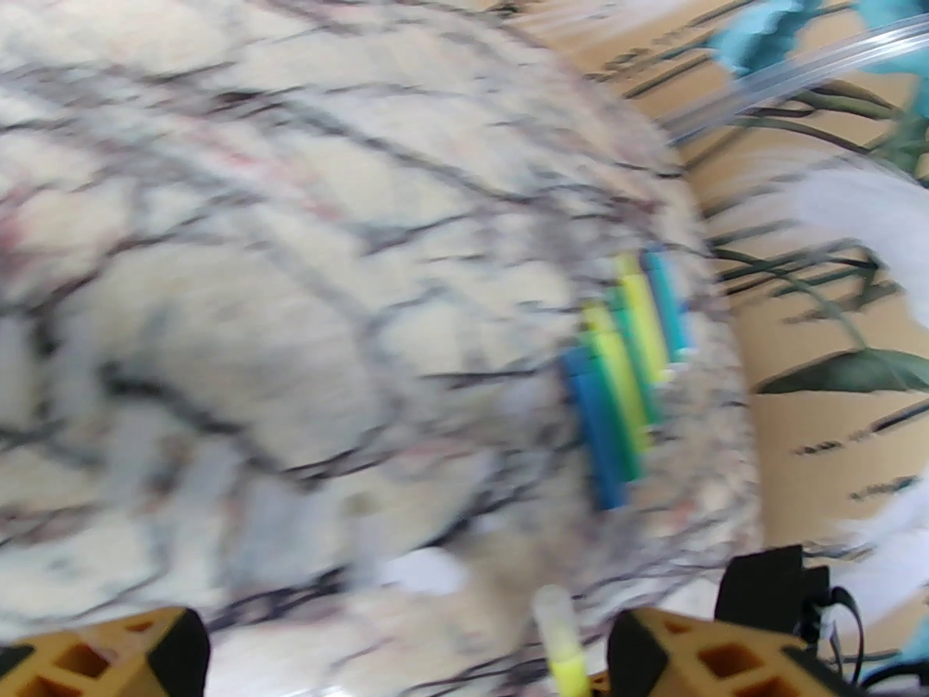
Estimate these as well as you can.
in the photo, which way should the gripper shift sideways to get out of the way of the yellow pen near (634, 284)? left
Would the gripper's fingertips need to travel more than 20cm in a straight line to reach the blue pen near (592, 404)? yes
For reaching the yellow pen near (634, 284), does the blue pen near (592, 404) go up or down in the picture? up
